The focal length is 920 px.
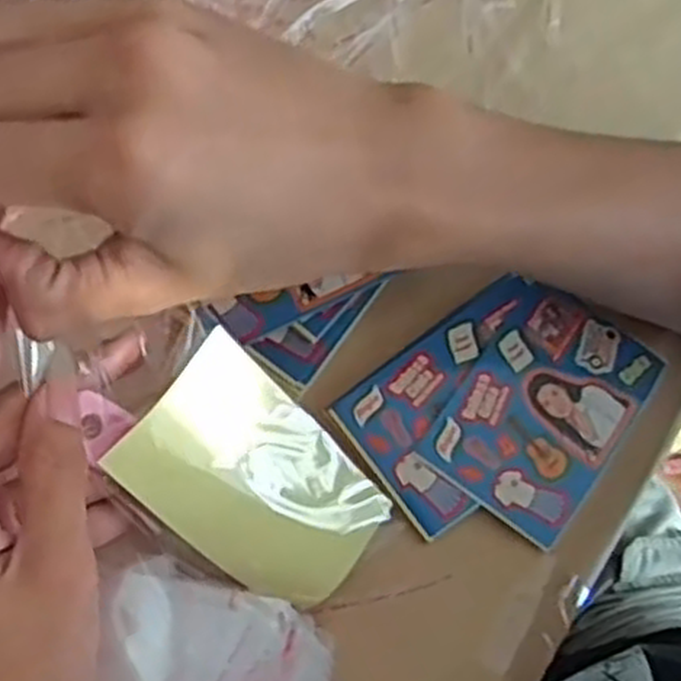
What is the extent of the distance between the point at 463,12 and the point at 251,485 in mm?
221

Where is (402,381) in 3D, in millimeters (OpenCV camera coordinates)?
(22, 17, 344)

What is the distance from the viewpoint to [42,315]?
242mm

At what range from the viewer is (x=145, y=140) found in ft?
0.694

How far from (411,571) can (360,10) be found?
22.6 centimetres

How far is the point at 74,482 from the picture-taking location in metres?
0.254

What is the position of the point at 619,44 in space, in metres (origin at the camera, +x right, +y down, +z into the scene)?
(0.110, -0.116, 0.410)

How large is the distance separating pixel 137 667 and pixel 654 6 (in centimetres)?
33.2

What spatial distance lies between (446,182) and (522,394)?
10.5cm

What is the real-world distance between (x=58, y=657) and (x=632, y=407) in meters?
0.229

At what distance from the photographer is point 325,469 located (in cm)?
31.0

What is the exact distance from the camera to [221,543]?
29.2 centimetres

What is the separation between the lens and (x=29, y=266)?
242 millimetres

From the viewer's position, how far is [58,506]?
0.806 ft

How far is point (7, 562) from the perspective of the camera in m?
0.233

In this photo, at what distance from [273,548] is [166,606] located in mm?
41

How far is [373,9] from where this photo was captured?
1.308ft

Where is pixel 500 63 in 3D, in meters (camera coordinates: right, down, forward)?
(0.061, -0.108, 0.399)
